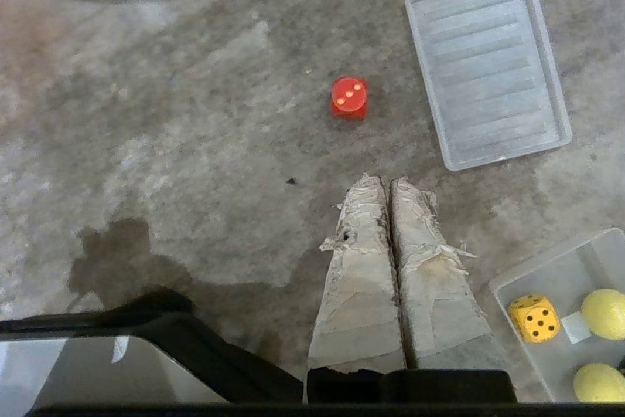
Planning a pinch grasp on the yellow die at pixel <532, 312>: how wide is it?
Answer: Something like 56 mm.
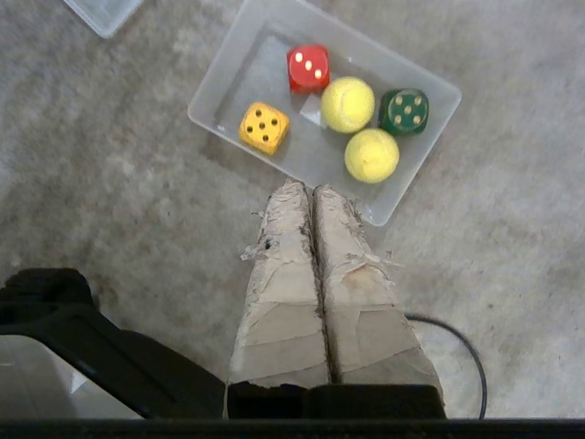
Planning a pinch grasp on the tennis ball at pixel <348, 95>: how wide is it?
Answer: Something like 62 mm.
